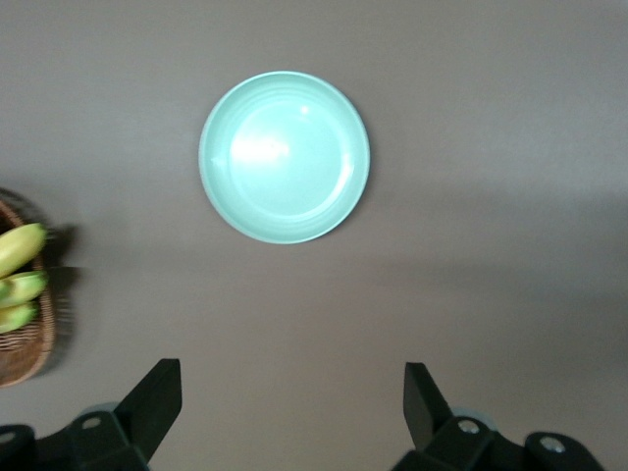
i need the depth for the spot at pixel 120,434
Approx. 99 mm

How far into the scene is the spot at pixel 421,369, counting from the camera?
Approx. 141 mm

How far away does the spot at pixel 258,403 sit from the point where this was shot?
Approx. 538 mm

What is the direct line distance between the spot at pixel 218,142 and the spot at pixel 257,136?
Approx. 48 mm

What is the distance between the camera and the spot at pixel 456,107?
Approx. 448 mm

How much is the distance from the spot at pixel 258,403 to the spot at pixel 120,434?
Approx. 476 mm

